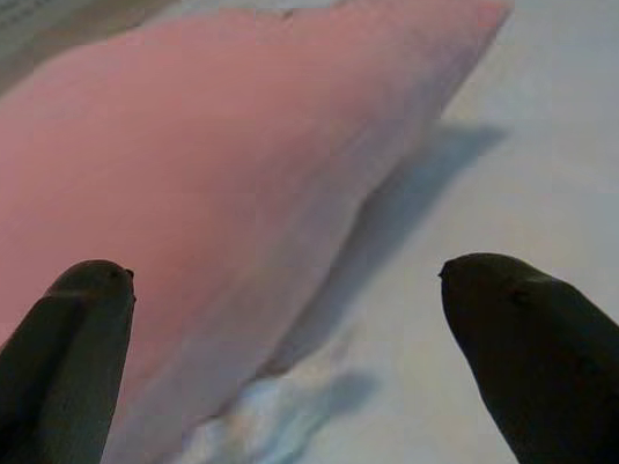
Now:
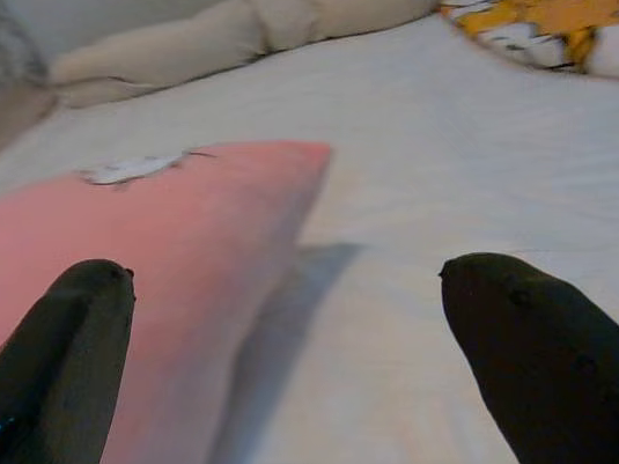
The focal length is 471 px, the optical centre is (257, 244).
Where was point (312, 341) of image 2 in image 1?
[439, 210]
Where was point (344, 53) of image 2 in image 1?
out of view
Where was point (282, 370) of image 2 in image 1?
[403, 229]
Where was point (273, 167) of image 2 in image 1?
[442, 20]
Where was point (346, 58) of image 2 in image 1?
out of view
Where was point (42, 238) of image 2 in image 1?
[215, 50]
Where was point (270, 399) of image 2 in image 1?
[387, 250]
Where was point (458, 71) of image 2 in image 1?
out of view
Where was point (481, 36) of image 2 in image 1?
out of view
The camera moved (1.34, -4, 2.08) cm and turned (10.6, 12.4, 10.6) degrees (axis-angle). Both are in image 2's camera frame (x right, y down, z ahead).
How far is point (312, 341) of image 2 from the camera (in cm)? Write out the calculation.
Same point in image 1: (439, 210)
Lens distortion: small
Corrected for the turn = (439, 210) rotated by (-10.6, -12.4, -10.6) degrees = (329, 275)
Shift in y = 275 − 341 = -66 px
Pixels from centre = 275 − 244 = 31 px
Depth = (focal length × move down − pixels from centre × move ahead) ÷ shift = (471 × (-4) − 31 × 2.08) ÷ (-66) = (-1884 − 64.48) ÷ (-66) = -1948.48 ÷ (-66) = 29.5 cm
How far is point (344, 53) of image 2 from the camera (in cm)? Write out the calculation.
Same point in image 1: out of view, so can't triangulate
Estimated depth ≈ 82.8 cm
